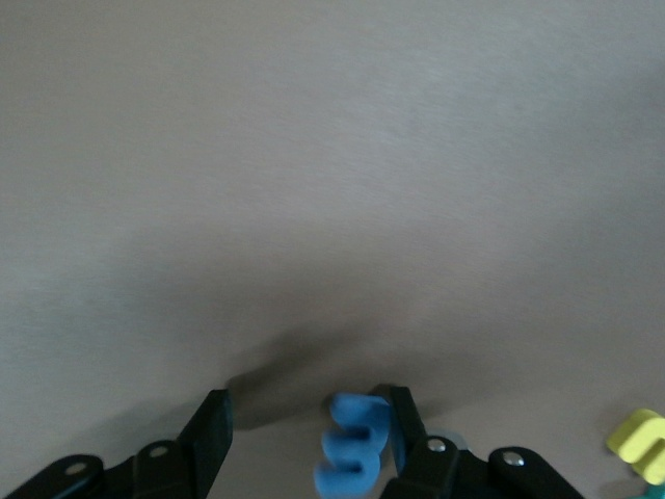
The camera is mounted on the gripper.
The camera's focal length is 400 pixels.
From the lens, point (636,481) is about 6.7 inches away.
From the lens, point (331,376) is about 6.2 inches away.
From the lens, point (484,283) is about 6.2 inches away.
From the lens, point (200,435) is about 4.9 inches away.
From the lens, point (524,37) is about 5.8 inches away.
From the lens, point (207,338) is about 6.0 inches away.
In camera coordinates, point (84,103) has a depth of 5.6 inches.
